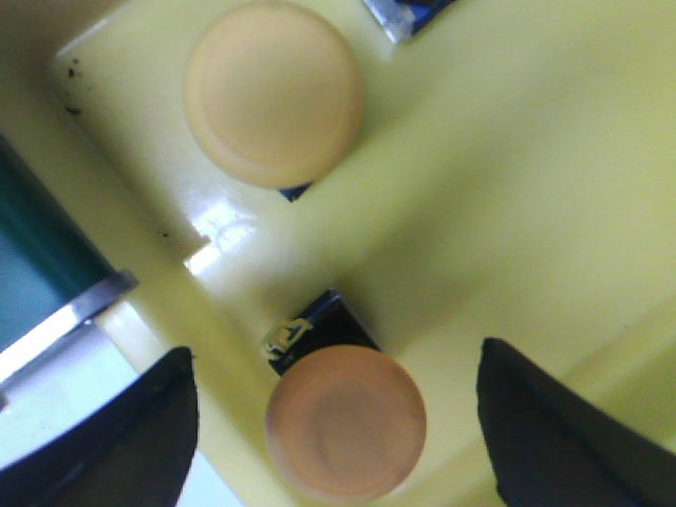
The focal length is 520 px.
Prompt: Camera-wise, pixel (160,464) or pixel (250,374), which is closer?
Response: Pixel (160,464)

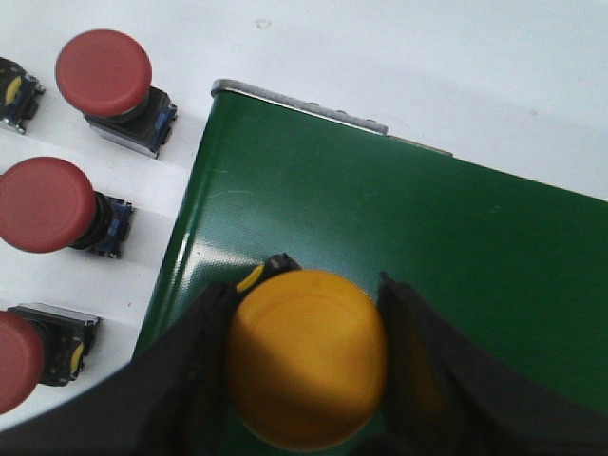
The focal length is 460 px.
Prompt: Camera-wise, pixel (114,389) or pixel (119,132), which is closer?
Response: Pixel (114,389)

